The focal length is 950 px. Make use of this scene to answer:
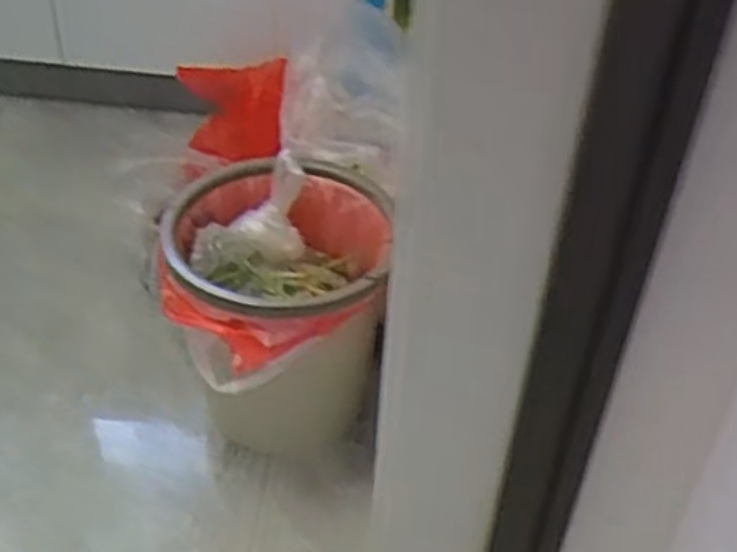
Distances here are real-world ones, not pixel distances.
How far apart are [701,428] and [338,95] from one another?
2.843 ft

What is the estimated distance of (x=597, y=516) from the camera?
2.903 ft

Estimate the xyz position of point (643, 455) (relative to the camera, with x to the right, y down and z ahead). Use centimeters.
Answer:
(24.1, 15.7, 82.4)

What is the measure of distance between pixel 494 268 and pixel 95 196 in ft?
3.456

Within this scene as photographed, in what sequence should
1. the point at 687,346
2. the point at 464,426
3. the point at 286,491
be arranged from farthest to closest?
the point at 286,491 > the point at 464,426 > the point at 687,346

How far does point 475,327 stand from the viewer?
77.0 cm

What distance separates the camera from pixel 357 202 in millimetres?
1169

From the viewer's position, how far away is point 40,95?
1994mm

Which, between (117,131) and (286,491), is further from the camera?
(117,131)

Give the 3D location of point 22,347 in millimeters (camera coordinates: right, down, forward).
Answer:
(-491, 102, 1374)

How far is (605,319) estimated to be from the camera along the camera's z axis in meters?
0.741

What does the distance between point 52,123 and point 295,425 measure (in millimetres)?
1074

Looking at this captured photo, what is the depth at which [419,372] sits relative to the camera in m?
0.807

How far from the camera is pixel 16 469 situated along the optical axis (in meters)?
1.175

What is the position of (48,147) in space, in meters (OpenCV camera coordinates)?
(-0.641, -0.258, 1.930)

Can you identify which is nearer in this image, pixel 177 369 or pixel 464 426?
pixel 464 426

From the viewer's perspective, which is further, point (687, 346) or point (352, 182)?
point (352, 182)

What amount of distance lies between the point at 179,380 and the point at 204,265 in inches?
9.03

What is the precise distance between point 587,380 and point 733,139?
0.285 m

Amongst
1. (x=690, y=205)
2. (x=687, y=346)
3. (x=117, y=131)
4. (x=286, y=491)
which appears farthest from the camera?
(x=117, y=131)

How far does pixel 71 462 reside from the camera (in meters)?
1.183

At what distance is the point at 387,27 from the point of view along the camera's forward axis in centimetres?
138.1

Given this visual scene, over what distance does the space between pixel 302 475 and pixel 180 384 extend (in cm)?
21.4
